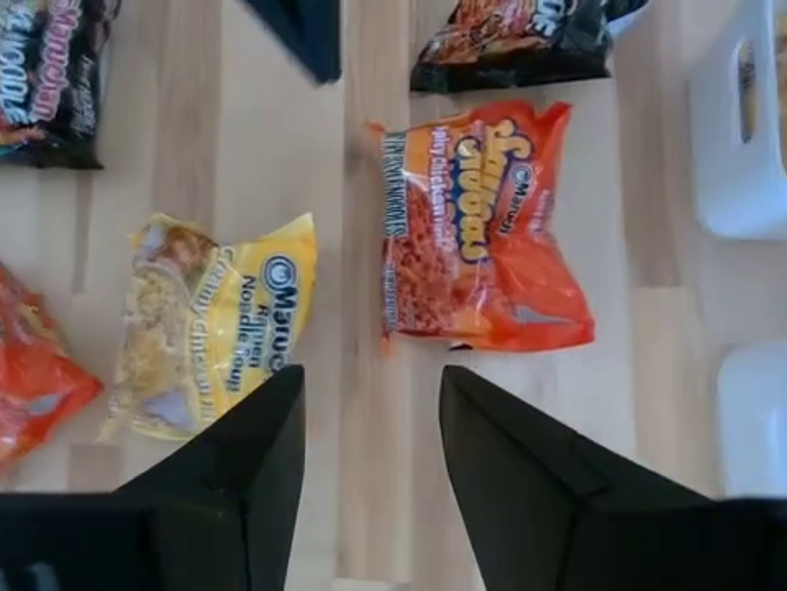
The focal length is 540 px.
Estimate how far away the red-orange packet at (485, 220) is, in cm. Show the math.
Real span ~ 13.3 cm
Edge pixels: (481, 109), (490, 349)
Span in pixels = sqrt((490 - 481)**2 + (349 - 109)**2) = 240 px
Distance from the camera = focal length * real span / span in pixels = 540 * 13.3 / 240 = 29.9 cm
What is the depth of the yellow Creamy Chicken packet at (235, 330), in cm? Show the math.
Real span ~ 10.0 cm
Edge pixels: (125, 313), (296, 340)
Span in pixels = sqrt((296 - 125)**2 + (340 - 313)**2) = 173 px
Distance from the camera = focal length * real span / span in pixels = 540 * 10.0 / 173 = 31.2 cm
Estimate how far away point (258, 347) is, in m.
0.309
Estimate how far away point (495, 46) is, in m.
0.312
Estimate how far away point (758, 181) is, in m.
0.256
